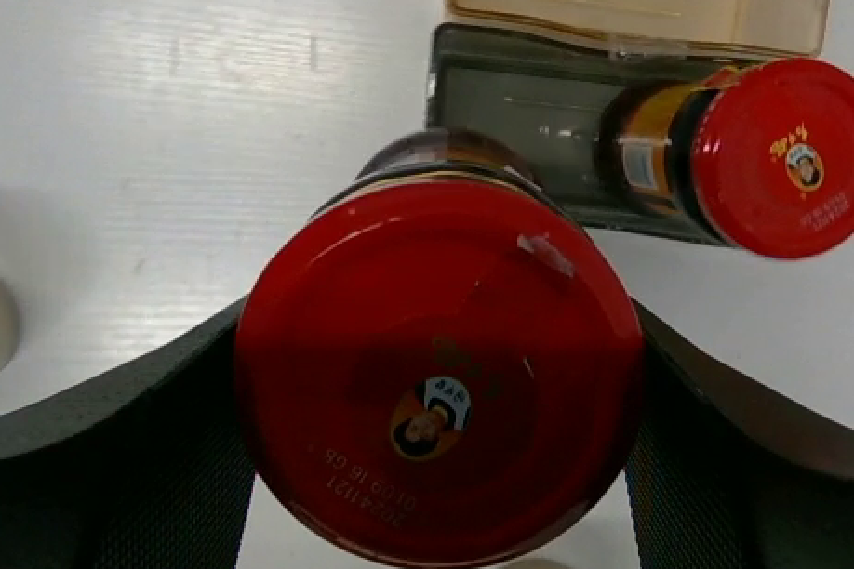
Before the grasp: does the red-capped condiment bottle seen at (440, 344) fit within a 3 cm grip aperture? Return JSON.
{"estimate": false}
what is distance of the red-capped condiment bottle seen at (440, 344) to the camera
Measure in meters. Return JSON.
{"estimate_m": 0.106}
